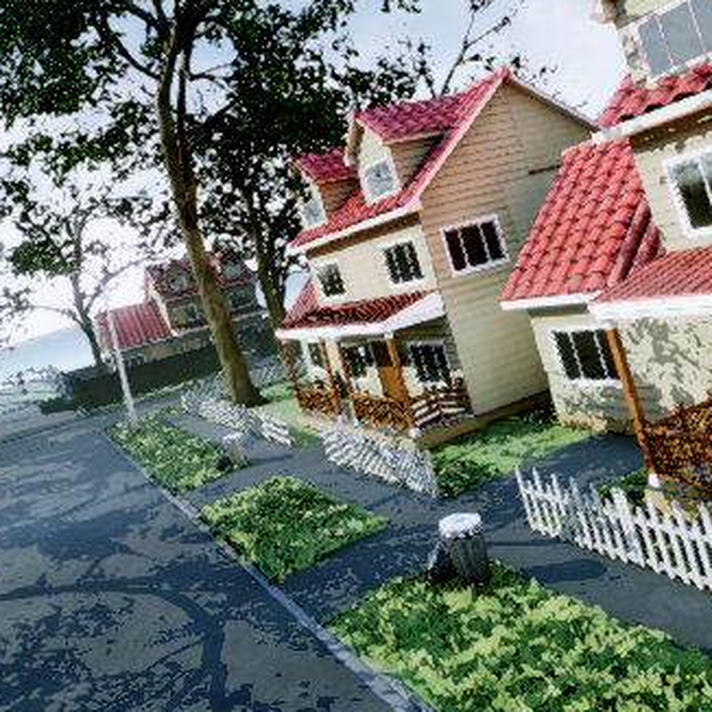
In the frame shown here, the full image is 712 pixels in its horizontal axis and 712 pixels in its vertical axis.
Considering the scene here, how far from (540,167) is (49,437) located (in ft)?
106

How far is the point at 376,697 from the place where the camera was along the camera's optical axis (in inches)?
389

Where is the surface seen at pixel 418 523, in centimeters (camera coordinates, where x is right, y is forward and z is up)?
(108, 1485, -310)

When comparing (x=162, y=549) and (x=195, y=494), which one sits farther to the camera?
(x=195, y=494)

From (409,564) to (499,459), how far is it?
491 centimetres

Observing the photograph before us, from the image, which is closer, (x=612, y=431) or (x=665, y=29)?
(x=665, y=29)

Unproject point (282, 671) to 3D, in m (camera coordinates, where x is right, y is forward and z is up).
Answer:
(-1.14, 10.83, -4.33)

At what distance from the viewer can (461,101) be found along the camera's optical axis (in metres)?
21.2

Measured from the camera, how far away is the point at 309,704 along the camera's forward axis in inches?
392

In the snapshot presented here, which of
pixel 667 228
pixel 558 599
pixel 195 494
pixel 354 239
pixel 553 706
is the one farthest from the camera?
pixel 354 239

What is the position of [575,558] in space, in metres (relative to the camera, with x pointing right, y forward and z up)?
(3.21, 12.10, -2.92)

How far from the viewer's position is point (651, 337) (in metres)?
15.4

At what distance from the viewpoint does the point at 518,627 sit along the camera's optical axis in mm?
10508

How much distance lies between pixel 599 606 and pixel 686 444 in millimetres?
4147

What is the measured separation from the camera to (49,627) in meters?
13.9

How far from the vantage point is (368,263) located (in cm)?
2258

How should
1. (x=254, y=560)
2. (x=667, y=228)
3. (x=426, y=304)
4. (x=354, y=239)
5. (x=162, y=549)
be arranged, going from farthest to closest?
(x=354, y=239) > (x=426, y=304) > (x=162, y=549) > (x=254, y=560) > (x=667, y=228)

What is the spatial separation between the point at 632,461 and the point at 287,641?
7702 mm

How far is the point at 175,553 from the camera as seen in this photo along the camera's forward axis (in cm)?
1651

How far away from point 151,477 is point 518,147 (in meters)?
16.2

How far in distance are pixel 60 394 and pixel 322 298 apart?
53.8 metres

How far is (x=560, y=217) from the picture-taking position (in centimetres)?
1793
